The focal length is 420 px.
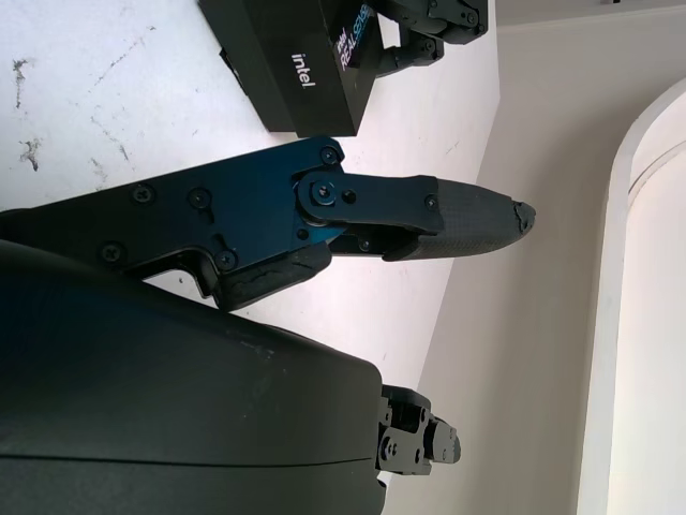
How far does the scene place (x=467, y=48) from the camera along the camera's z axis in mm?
686

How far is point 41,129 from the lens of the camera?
16.0 centimetres

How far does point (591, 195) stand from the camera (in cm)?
87.1

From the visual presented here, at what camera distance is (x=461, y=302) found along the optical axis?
828mm

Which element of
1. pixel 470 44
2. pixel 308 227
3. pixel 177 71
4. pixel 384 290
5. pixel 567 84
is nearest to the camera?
pixel 308 227

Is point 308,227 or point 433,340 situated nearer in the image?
point 308,227

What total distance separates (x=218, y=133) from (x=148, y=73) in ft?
0.16

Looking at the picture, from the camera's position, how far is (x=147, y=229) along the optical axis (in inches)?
2.89

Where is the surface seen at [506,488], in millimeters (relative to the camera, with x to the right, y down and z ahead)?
(250, 372, 677)

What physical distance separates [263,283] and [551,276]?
0.83 m

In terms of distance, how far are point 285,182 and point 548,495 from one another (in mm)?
760

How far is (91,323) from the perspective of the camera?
5.3cm

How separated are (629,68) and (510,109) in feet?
0.95

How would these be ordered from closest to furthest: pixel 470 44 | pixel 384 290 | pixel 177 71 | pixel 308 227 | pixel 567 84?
1. pixel 308 227
2. pixel 177 71
3. pixel 384 290
4. pixel 470 44
5. pixel 567 84

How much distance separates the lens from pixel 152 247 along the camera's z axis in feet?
0.24

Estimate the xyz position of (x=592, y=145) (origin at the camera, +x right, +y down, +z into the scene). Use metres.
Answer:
(0.536, -0.252, 0.932)

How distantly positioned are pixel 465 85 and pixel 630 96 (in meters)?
0.53

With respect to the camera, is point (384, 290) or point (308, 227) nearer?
point (308, 227)

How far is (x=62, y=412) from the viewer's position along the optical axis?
0.163 feet

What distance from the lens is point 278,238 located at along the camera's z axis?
0.08 metres

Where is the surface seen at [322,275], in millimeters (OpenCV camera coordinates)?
(-27, 15, 378)

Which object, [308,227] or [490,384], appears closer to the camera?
[308,227]

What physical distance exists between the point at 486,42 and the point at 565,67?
416 millimetres
